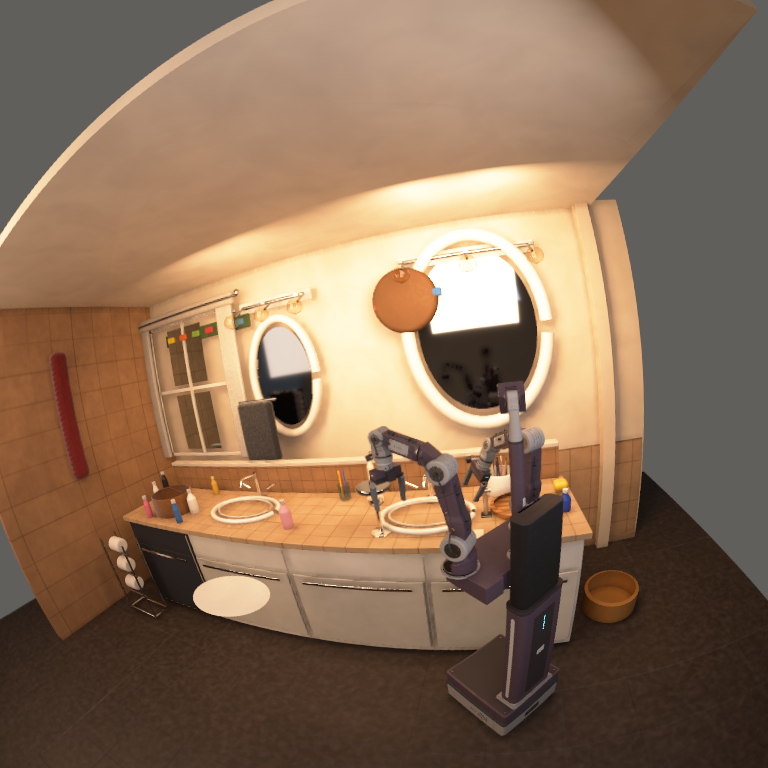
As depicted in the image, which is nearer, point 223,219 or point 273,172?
point 273,172

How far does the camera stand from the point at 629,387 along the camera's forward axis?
2279mm

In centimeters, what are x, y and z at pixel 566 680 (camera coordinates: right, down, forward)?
(98.6, 160.2, 129.3)

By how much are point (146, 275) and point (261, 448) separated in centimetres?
164.3

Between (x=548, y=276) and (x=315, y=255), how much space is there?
5.907ft

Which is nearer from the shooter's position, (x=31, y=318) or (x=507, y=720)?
(x=507, y=720)

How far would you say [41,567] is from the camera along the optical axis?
1638 mm

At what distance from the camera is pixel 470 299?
2421mm

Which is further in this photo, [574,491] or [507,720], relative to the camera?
[574,491]

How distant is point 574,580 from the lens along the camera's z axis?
148.3 cm

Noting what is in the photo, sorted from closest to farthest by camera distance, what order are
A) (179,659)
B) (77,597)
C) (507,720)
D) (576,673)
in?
(507,720), (576,673), (179,659), (77,597)

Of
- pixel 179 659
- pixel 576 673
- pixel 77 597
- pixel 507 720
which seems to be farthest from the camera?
pixel 77 597

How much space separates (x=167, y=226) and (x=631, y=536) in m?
4.002

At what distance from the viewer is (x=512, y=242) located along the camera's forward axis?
228.2cm

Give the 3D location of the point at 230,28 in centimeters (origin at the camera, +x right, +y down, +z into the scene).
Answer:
(-38.2, -88.5, 51.9)

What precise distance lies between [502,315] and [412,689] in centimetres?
244.9

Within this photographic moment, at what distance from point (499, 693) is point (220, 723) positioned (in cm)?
152.3

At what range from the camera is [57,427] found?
2.101 meters

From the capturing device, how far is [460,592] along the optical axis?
1.643 meters

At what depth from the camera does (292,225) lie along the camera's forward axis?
205.9cm

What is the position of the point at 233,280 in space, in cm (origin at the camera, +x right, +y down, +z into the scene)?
(-135.3, -93.0, 294.7)

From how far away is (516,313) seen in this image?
2.355m

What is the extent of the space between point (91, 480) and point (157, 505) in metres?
0.895
